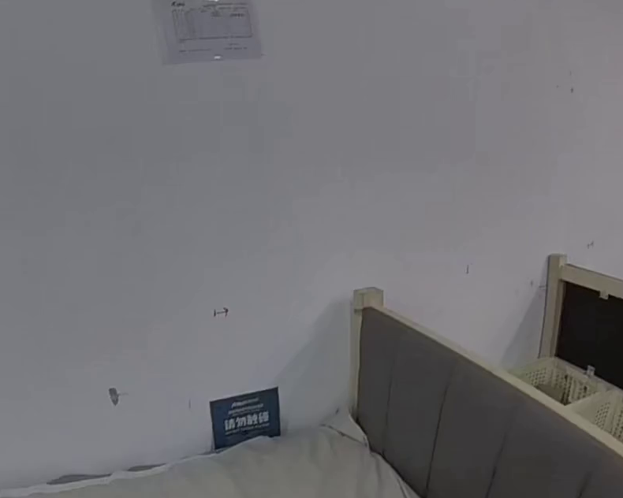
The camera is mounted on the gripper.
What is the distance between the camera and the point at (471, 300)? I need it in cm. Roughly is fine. Around 133 centimeters.
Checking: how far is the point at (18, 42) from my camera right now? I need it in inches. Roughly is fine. Around 29 inches.
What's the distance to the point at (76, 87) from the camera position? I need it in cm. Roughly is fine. Around 80 centimeters.
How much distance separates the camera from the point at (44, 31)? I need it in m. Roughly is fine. Around 0.75 meters.
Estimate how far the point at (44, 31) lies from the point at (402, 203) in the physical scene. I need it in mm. Around 922 millimeters.
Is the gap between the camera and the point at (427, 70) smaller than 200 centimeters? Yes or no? Yes.
